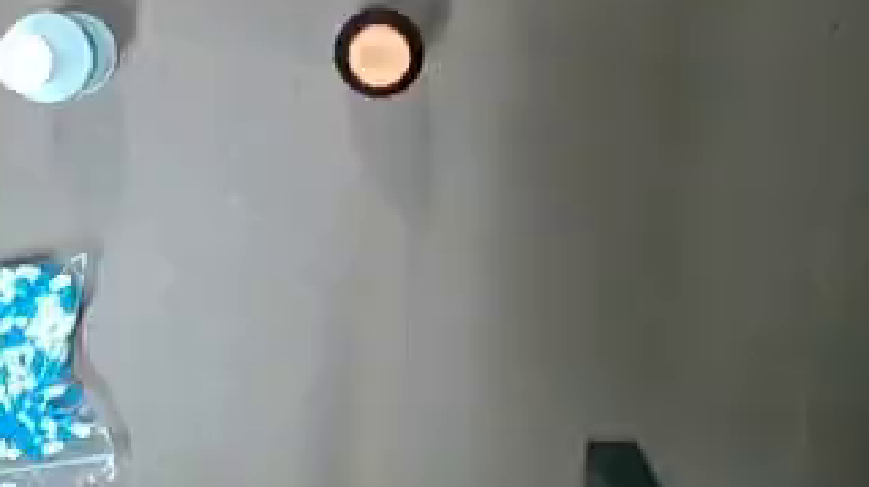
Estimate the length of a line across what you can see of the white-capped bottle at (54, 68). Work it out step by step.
Actual span ~ 4.7 cm
Endpoints: (54, 12), (54, 104)
Span in the image = 104 - 12 = 92 px
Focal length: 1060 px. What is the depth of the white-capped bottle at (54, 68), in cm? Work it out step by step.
Depth = focal length * actual span / span in the image = 1060 * 4.7 / 92 = 54.2 cm
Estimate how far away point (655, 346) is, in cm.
59.9
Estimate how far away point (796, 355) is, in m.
0.596
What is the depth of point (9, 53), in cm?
50.0
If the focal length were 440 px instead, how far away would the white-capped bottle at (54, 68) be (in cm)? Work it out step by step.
Depth = focal length * actual span / span in the image = 440 * 4.7 / 92 = 22.5 cm
